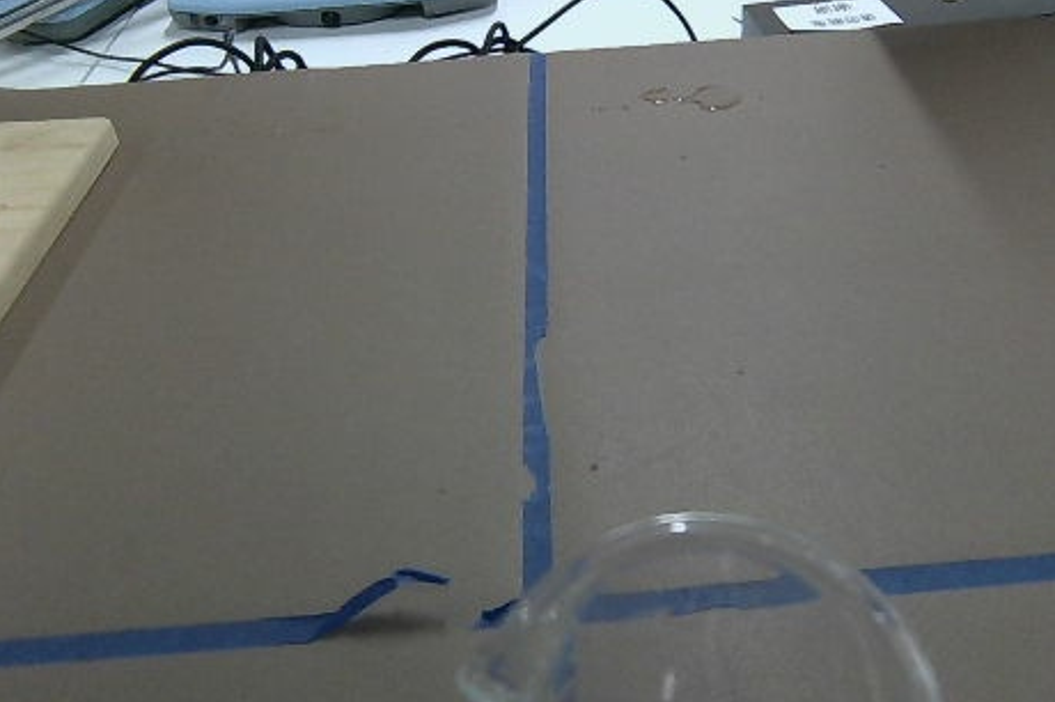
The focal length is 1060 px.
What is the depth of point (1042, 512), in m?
0.355
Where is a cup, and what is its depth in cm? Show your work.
Position in the image: (705, 668)
Opposite edges: (466, 664), (927, 664)
Size in pixels = 927 - 466 = 461 px
Physical size ≈ 13.4 cm
Depth = focal length * physical size / size in pixels = 1060 * 13.4 / 461 = 30.8 cm
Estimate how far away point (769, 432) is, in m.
0.390
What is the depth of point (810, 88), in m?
0.602
